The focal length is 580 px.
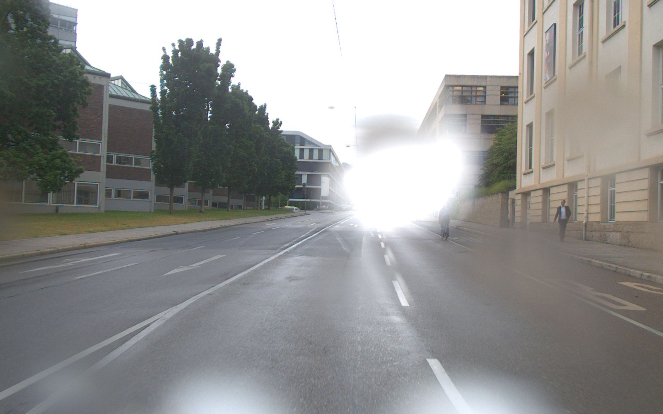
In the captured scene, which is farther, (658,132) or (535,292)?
(658,132)

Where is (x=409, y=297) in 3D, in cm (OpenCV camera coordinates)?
(132, 146, 972)

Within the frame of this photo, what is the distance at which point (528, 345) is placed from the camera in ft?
21.3

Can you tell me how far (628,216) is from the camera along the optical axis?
76.3 ft

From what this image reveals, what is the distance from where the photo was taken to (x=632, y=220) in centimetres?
2285

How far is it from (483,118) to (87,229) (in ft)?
194

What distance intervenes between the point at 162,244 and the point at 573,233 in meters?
20.2

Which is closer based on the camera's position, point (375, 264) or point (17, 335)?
point (17, 335)

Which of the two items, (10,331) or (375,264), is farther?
(375,264)

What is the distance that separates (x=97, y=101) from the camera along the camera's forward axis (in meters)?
42.7

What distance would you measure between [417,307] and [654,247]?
1592 cm

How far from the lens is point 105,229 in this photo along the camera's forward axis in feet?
86.9

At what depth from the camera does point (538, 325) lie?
7668mm

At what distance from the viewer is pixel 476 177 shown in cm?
7467

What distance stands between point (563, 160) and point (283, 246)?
1870 centimetres

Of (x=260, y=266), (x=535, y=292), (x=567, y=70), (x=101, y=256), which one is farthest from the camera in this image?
(x=567, y=70)

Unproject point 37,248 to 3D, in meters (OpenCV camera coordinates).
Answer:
(-8.75, 1.17, 17.32)

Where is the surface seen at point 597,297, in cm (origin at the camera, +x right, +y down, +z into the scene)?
(484, 156, 1046)

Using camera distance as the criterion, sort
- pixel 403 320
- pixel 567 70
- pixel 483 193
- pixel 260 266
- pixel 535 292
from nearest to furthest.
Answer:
pixel 403 320
pixel 535 292
pixel 260 266
pixel 567 70
pixel 483 193

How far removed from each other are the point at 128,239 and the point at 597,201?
20.5 m

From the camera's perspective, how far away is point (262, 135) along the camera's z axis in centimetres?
7684

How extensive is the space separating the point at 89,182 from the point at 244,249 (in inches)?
1084

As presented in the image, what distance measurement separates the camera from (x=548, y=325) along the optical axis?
7590 millimetres
